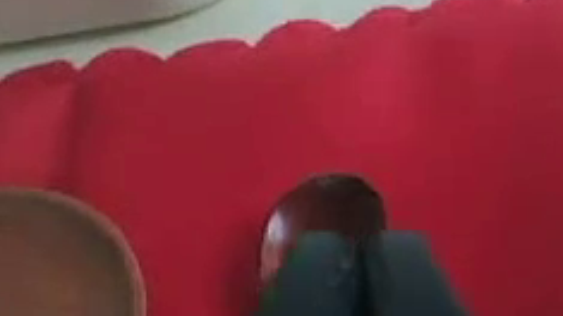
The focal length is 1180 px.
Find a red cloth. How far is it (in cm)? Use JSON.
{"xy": [489, 108], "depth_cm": 40.2}
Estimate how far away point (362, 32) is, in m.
0.46
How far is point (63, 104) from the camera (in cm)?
46.2
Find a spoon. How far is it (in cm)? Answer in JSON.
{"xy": [331, 204], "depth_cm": 37.3}
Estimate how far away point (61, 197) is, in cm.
39.9
